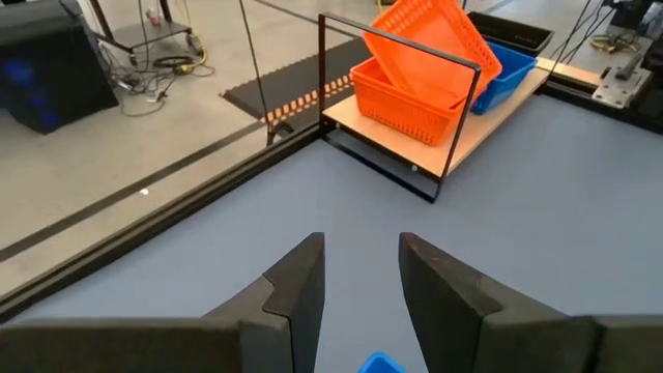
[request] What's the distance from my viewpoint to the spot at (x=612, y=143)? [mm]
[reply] 533 mm
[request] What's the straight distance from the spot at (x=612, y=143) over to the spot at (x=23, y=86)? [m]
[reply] 2.513 m
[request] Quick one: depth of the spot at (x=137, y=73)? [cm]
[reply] 245.4 cm
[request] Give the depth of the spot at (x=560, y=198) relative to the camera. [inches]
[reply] 17.4 in
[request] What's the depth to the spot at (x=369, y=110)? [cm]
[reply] 46.8 cm
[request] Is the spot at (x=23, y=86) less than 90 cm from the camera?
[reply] no
